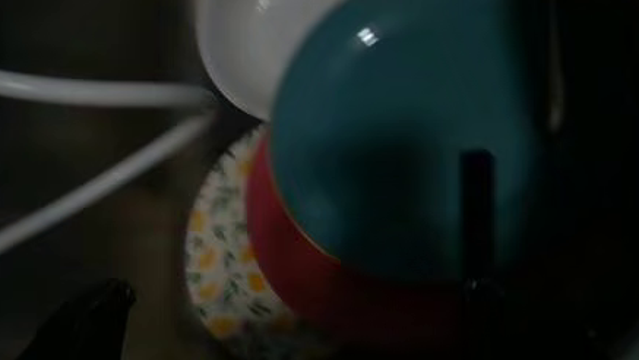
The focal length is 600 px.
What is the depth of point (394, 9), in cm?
36.7
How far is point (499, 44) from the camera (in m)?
0.33
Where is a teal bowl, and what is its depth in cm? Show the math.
Position in the image: (424, 70)
Opposite edges: (271, 129), (545, 109)
Size in pixels = sqrt((545 - 271)^2 + (129 - 109)^2) = 275 px
True size: about 16.3 cm
Depth = focal length * true size / size in pixels = 600 * 16.3 / 275 = 35.6 cm
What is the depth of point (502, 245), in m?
0.29
